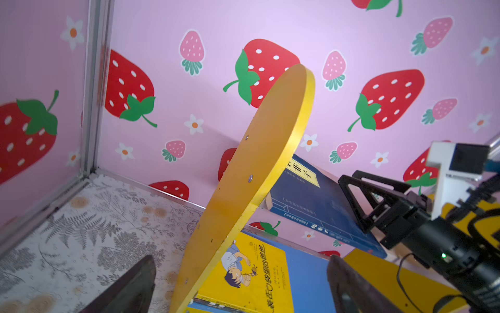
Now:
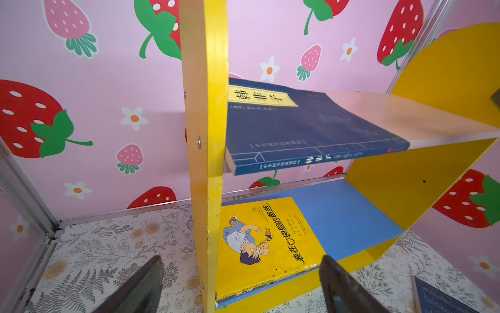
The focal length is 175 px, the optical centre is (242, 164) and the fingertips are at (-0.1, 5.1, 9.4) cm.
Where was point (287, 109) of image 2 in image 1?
[311, 186]
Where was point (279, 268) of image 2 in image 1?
[252, 303]
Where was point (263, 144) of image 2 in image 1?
[290, 201]
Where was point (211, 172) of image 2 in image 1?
[253, 201]
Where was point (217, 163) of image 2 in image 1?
[260, 198]
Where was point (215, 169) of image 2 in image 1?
[256, 201]
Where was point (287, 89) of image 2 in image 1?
[317, 172]
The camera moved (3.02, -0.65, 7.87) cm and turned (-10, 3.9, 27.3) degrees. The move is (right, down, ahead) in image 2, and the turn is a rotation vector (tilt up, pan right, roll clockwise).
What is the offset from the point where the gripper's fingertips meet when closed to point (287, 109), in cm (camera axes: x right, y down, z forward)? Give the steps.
Same point in image 1: (311, 186)
Lens distortion: small, but non-square pixels can throw off triangulation
Depth by eye ≈ 19.1 cm
Right of the camera ≈ 4.8 cm
Down from the camera ≈ -5.6 cm
From the fingertips = (right, down, depth) − fingertips = (4.8, -5.6, 19.1) − (-0.1, 5.1, 9.4) = (4.9, -10.7, 9.7) cm
Between the fingers? no
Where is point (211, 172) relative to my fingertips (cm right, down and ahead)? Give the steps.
Same point in image 1: (253, 201)
Lens distortion: small
Corrected for the turn = (253, 201) rotated by (10, -3.9, -27.3) degrees = (250, 165)
Shift in x = 250 − 211 = 39 px
Pixels from centre = 250 − 242 = 8 px
Depth = (focal length × move right − pixels from centre × move ahead) / shift = (175 × 3.02 − 8 × 7.87) / 39 = (528.5 − 62.96) / 39 = 465.54 / 39 = 11.9 cm
Right of the camera = (x − centre x) × depth / focal length = (211 − 242) × 11.9 / 175 = -2.1 cm
Down from the camera = (y − centre y) × depth / focal length = (172 − 164) × 11.9 / 175 = 0.5 cm
From the fingertips = (right, down, depth) − fingertips = (-2.1, 0.5, 11.9) − (-0.1, 5.1, 9.4) = (-2.0, -4.6, 2.5) cm
Between the fingers? no
